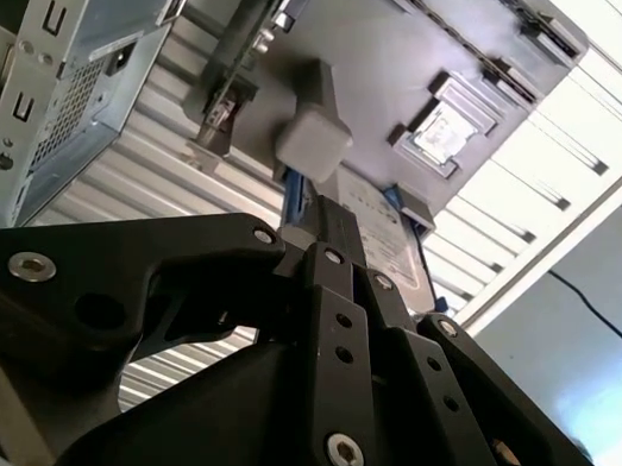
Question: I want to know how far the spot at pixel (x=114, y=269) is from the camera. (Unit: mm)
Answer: 78 millimetres

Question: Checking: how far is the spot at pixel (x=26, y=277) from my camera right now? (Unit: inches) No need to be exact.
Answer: 3 inches

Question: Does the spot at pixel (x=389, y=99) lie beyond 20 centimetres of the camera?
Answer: Yes

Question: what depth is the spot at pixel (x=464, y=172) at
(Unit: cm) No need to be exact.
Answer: 37 centimetres

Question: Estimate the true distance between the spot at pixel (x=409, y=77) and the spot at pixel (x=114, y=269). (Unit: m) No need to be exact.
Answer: 0.30 metres

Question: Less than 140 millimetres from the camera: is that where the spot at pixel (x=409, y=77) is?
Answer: No

